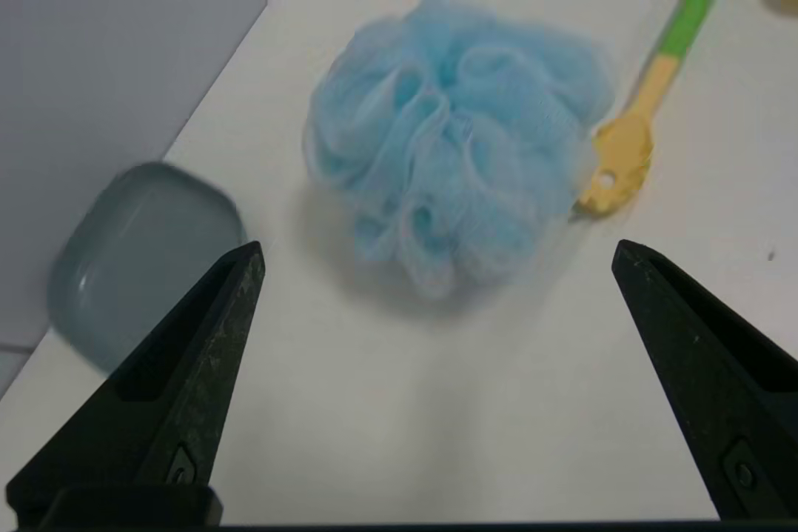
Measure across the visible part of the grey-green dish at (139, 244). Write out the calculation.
Physical span ≈ 15.5 cm
Edges: (55, 331), (206, 184)
Span in pixels = √((206 - 55)² + (331 - 184)²) = 211 px
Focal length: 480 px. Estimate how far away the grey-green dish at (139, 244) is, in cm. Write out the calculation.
Distance from the camera = focal length × physical span / span in pixels = 480 × 15.5 / 211 = 35.3 cm
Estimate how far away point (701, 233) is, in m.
0.245
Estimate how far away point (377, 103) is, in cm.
20.0
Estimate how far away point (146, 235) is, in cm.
34.4
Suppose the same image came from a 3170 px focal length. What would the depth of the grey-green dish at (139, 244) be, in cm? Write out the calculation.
Distance from the camera = focal length × physical span / span in pixels = 3170 × 15.5 / 211 = 232.9 cm
